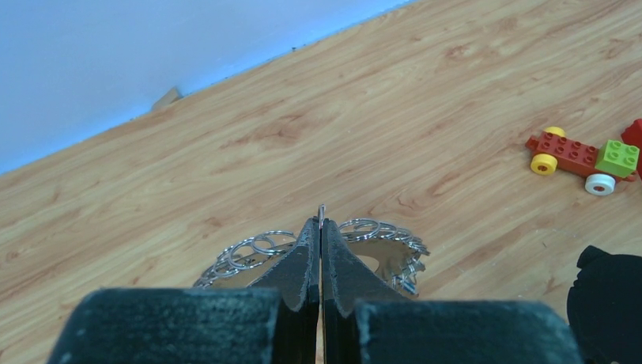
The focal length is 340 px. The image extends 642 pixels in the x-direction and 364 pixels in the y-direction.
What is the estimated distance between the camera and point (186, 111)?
550 mm

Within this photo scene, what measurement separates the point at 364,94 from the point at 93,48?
1.261 ft

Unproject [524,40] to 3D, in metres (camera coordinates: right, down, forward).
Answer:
(0.333, -0.231, 0.553)

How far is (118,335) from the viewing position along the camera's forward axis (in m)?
0.031

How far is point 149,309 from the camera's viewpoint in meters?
0.033

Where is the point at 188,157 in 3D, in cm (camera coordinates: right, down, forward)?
(-19.4, -3.5, 50.2)

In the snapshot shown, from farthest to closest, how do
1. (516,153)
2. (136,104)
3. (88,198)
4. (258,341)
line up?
(136,104)
(88,198)
(516,153)
(258,341)

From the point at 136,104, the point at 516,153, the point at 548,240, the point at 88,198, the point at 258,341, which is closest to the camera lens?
the point at 258,341

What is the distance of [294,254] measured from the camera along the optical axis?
4.06 inches

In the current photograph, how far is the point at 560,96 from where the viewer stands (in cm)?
48.9

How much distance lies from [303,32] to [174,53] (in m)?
0.218

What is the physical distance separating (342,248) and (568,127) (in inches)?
19.44

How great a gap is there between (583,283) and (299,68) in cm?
49.9

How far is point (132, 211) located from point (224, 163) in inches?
5.45

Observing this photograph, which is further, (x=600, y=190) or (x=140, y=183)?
(x=140, y=183)

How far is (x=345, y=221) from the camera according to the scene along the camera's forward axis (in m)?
0.422

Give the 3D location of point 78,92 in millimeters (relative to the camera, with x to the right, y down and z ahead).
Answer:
(-355, -130, 501)

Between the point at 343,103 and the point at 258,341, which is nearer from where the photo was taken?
the point at 258,341

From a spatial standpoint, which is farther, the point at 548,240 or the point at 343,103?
the point at 343,103

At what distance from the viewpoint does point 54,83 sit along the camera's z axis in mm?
477

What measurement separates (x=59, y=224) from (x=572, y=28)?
2.754ft

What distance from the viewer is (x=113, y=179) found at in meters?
0.497

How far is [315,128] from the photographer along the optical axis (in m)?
0.505
